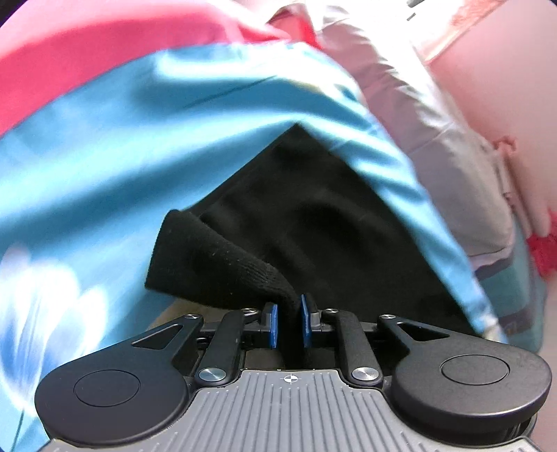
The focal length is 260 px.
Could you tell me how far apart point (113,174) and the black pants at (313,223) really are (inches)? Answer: The segment joining point (113,174) and the black pants at (313,223) has a length of 7.0 in.
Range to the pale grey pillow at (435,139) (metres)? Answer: Measured from the camera, the pale grey pillow at (435,139) is 0.641 m away.
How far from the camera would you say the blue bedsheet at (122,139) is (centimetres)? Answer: The blue bedsheet at (122,139) is at a depth of 17.3 cm.
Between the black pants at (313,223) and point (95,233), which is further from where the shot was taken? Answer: Of point (95,233) and the black pants at (313,223), the more distant from the viewpoint is the black pants at (313,223).
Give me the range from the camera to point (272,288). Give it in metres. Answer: The range from the camera to point (272,288) is 0.132 m.
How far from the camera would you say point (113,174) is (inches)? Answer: In camera coordinates, point (113,174) has a depth of 6.3 in.
